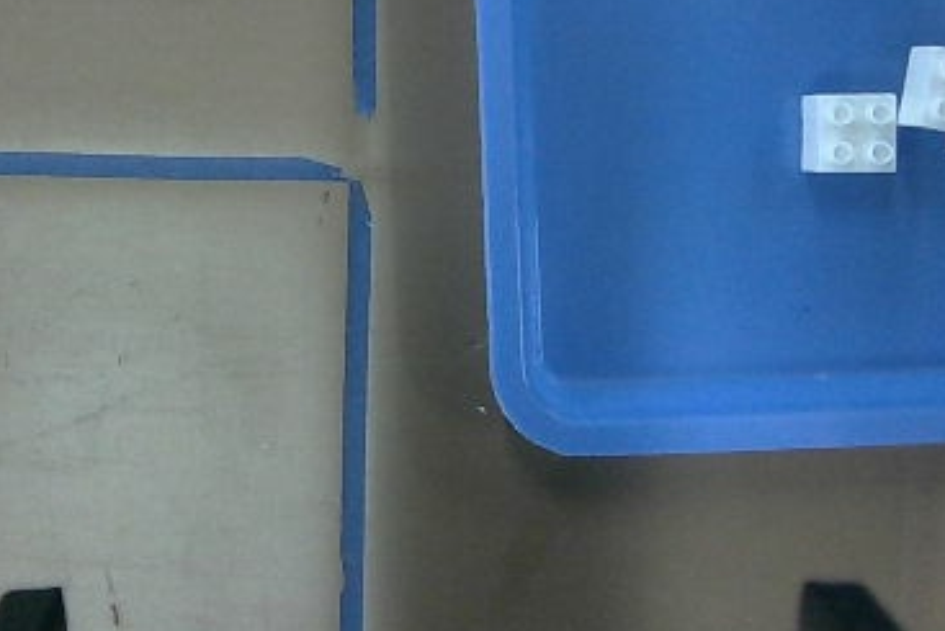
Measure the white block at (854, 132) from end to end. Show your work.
Actual span ~ 3.6 cm
Edge pixels: (804, 132), (894, 132)
Span in the image = 894 - 804 = 90 px
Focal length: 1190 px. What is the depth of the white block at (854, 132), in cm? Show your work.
Distance = focal length * actual span / span in the image = 1190 * 3.6 / 90 = 47.6 cm
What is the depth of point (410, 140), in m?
0.509
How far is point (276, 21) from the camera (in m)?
0.509
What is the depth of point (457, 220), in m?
0.509
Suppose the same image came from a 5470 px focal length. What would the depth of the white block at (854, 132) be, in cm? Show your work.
Distance = focal length * actual span / span in the image = 5470 * 3.6 / 90 = 218.8 cm
